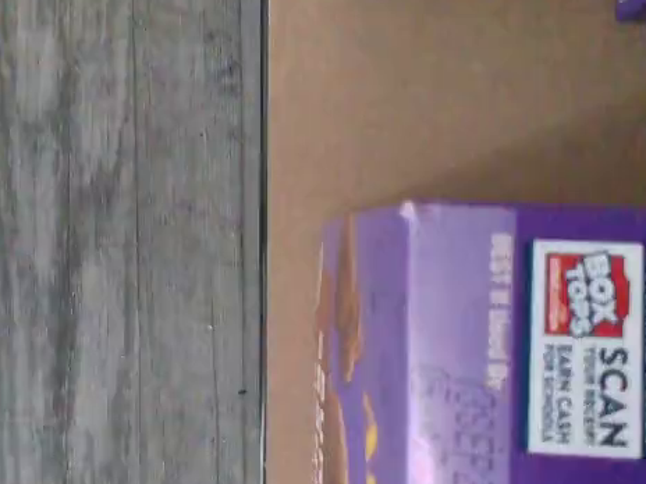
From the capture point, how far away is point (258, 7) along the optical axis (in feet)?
1.231

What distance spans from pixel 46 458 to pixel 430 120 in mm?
228

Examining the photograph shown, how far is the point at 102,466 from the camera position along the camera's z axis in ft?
1.235

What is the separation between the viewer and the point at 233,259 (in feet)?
1.237

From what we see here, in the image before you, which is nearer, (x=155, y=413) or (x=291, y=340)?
(x=291, y=340)

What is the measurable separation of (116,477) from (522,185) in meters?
0.221

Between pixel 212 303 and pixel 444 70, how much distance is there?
147mm

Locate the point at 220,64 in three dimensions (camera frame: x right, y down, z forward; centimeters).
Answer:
(-4.5, -7.8, 37.6)

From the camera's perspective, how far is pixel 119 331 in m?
0.376

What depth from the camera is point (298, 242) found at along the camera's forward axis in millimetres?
308

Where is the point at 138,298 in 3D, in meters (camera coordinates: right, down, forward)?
(-0.084, 0.025, 0.376)

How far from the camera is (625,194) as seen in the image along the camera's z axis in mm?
309

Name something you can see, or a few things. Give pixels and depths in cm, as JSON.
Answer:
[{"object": "tan board", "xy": [444, 88], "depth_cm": 30.7}]

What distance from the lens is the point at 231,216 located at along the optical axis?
0.377 meters

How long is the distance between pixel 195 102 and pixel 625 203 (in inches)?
7.28

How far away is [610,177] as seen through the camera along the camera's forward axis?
1.012 feet

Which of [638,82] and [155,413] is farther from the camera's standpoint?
[155,413]
